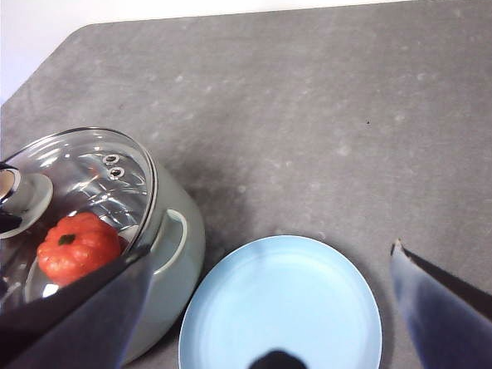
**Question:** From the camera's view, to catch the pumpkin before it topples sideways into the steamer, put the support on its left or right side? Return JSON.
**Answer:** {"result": "right"}

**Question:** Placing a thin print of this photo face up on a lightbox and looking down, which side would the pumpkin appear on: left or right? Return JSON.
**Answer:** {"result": "left"}

